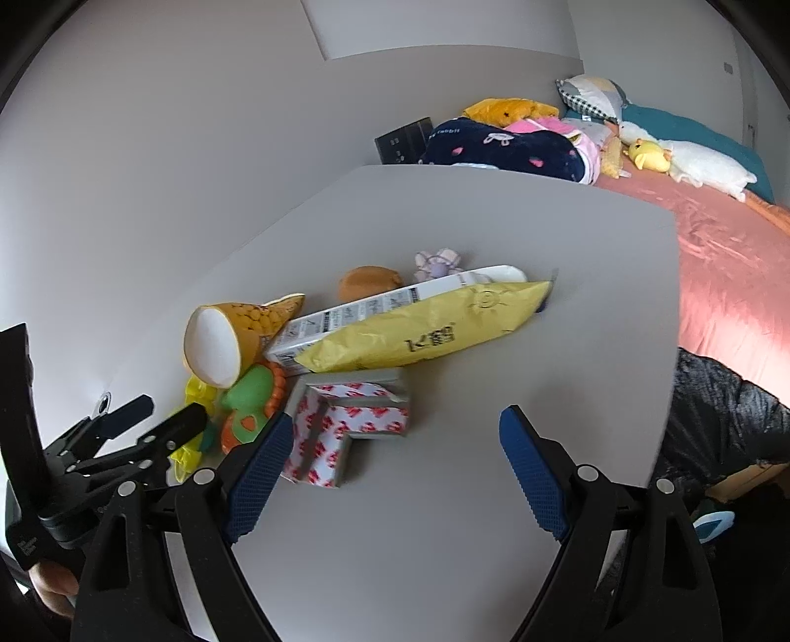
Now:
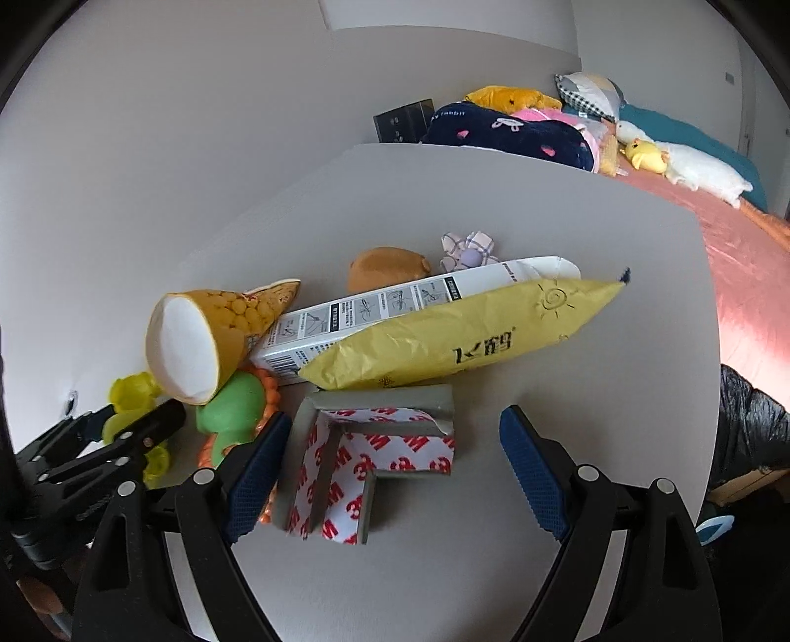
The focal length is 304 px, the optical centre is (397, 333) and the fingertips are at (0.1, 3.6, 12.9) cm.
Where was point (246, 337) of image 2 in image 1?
[260, 337]
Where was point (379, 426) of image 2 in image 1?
[354, 401]
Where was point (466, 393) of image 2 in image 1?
[426, 377]
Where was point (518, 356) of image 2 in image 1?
[468, 347]
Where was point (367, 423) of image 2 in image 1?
[345, 398]
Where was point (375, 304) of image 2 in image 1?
[355, 311]
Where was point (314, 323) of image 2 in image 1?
[311, 326]
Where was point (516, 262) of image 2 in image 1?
[469, 272]
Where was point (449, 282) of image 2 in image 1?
[412, 292]
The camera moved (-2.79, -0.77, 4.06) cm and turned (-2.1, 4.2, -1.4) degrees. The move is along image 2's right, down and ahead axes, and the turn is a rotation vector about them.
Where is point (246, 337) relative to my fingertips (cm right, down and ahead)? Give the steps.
Same point in image 1: (260, 337)
Lens distortion: small
Corrected for the turn = (260, 337) rotated by (2.1, -4.2, 1.4) degrees = (232, 322)
Shift in y = 322 - 337 = -15 px
Pixels from centre = 322 - 333 = -11 px
Depth = (focal length * move down - pixels from centre * move ahead) / shift = (304 * (-0.77) - (-11) * 4.06) / (-15) = (-234.08 - (-44.66)) / (-15) = -189.42 / (-15) = 12.6 cm
Right of the camera ≈ -6.9 cm
Down from the camera ≈ 0.2 cm
From the fingertips = (right, down, depth) - fingertips = (-6.9, 0.2, 12.6) - (0.1, 3.6, 12.9) = (-7.0, -3.4, -0.3) cm
Between the fingers? no
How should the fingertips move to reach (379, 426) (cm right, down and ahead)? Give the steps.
Same point in image 1: (354, 401)
Lens distortion: small
Corrected for the turn = (354, 401) rotated by (2.1, -4.2, 1.4) degrees = (330, 389)
Shift in x = 330 - 379 = -49 px
Pixels from centre = 330 - 397 = -67 px
Depth = (focal length * move right - pixels from centre * move ahead) / shift = (304 * (-2.79) - (-67) * 4.06) / (-49) = (-848.16 - (-272.02)) / (-49) = -576.14 / (-49) = 11.8 cm
Right of the camera = (x - centre x) * depth / focal length = (379 - 397) * 11.8 / 304 = -0.7 cm
Down from the camera = (y - centre y) * depth / focal length = (426 - 333) * 11.8 / 304 = 3.6 cm
From the fingertips = (right, down, depth) - fingertips = (-0.7, 3.6, 11.8) - (0.1, 3.6, 12.9) = (-0.8, 0.0, -1.1) cm
Between the fingers? yes
